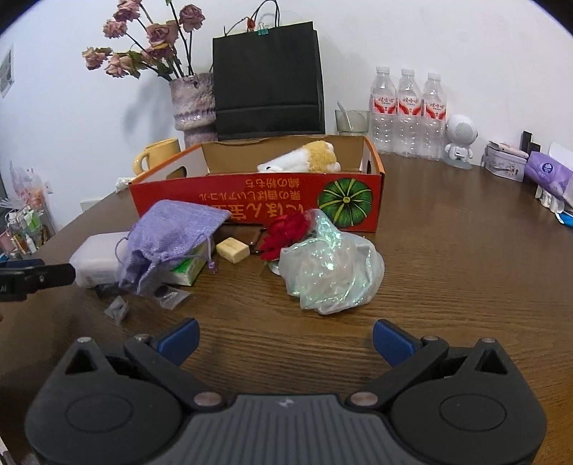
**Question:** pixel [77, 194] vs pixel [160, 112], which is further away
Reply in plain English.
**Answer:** In terms of distance to the camera, between pixel [77, 194] and pixel [160, 112] the larger belongs to pixel [77, 194].

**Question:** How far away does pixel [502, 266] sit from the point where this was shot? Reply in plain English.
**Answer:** The camera sees pixel [502, 266] at a depth of 0.229 metres.

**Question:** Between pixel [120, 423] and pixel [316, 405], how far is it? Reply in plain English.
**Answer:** Measured in 3D, the distance from pixel [316, 405] to pixel [120, 423] is 0.044 metres.

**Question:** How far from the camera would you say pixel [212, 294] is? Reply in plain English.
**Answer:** The estimated depth of pixel [212, 294] from the camera is 0.232 metres.

